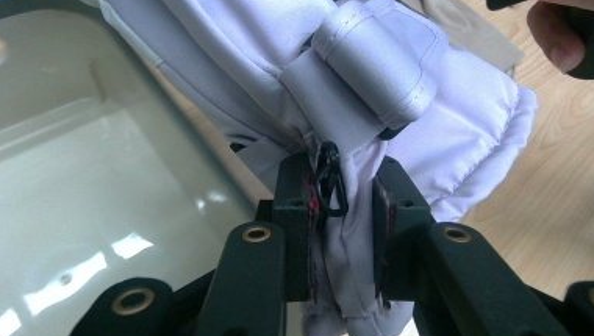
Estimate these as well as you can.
Q: What is the distance between the camera and pixel x=322, y=225?
A: 9.2 centimeters
Q: What's the z-distance of pixel x=44, y=196 from the camera?
A: 23.2 centimeters
Q: Quick check: how far is pixel x=247, y=249 from pixel x=14, y=47?
A: 23.6 centimeters
Q: Depth ordering question: pixel x=247, y=249 in front of pixel x=14, y=47 relative to the camera?
A: Yes
Q: Say the depth of pixel x=349, y=327.
A: 9.2 centimeters
Q: Distance of pixel x=44, y=196 relative to pixel x=565, y=41?
A: 31.1 centimeters
Q: Where along the depth axis is pixel x=565, y=41, counting from the camera?
A: 14.7 centimeters
Q: What's the depth of pixel x=364, y=230 in this frame?
A: 8.9 centimeters
